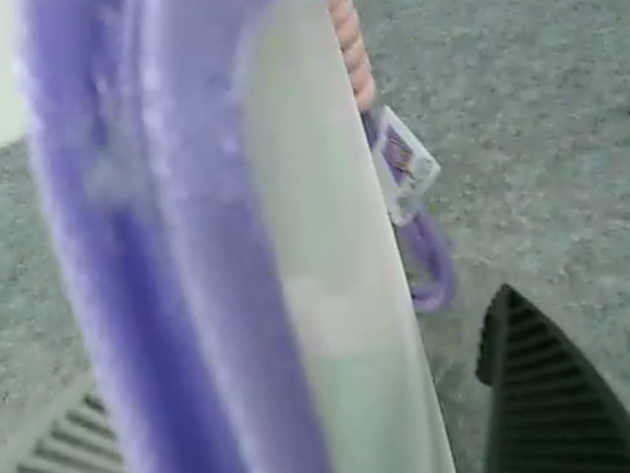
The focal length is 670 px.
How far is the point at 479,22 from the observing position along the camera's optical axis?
0.34m

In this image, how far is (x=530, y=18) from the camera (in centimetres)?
34.4

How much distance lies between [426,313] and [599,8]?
0.642ft

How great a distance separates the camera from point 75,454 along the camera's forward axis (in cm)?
8.6

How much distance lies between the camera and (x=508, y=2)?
35.3 centimetres

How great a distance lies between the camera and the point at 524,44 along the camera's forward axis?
1.092 feet

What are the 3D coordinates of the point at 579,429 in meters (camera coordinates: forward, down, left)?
(0.091, 0.025, -0.034)

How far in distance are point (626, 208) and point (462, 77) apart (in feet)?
0.31

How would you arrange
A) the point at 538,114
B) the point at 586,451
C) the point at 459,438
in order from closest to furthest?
the point at 586,451
the point at 459,438
the point at 538,114

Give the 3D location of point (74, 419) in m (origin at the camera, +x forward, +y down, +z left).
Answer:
(0.093, 0.025, 0.033)

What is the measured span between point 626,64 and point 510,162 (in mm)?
85

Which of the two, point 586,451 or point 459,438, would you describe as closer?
point 586,451

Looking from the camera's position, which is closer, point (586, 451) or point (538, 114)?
point (586, 451)

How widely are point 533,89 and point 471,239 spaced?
0.292 feet

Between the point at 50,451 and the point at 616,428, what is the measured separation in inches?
2.85

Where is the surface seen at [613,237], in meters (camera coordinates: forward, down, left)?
(0.268, 0.000, -0.114)

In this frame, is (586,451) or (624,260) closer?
(586,451)

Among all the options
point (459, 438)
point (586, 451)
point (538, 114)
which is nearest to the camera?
point (586, 451)

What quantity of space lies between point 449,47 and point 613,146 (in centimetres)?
9.2

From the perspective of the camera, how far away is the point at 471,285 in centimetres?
26.4

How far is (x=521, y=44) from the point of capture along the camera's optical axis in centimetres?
33.3

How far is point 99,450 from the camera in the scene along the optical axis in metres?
0.09

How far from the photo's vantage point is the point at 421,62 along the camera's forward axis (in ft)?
1.09
